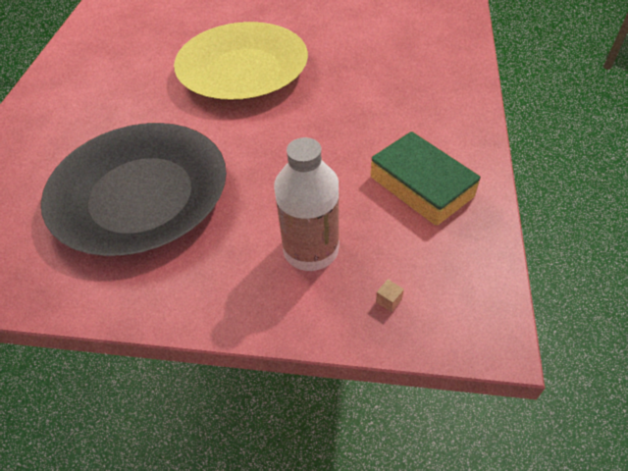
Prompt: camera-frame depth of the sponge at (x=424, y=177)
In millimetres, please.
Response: ~580 mm

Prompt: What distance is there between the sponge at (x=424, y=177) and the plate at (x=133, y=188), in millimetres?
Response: ~338 mm

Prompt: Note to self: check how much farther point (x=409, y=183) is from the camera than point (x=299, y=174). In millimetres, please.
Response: ~114 mm

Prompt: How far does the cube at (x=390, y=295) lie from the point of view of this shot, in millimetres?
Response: ~503 mm

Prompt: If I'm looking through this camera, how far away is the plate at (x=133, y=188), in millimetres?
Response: ~625 mm

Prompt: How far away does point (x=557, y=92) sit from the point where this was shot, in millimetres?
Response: ~1835 mm

